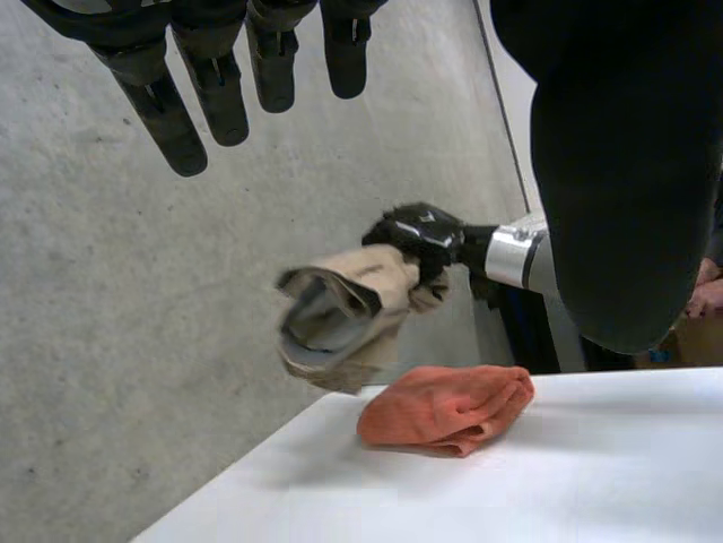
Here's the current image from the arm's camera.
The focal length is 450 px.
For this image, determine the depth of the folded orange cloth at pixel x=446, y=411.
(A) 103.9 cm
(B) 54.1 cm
B

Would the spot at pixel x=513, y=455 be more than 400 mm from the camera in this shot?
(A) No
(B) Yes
B

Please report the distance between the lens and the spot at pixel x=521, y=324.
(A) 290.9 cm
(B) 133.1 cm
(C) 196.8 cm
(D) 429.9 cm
C

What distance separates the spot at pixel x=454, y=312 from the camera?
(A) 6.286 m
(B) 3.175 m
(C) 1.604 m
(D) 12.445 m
C

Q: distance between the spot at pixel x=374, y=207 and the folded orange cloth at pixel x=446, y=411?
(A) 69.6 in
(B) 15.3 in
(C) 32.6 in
C

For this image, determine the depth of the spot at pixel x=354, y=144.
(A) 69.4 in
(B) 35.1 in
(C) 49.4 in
C

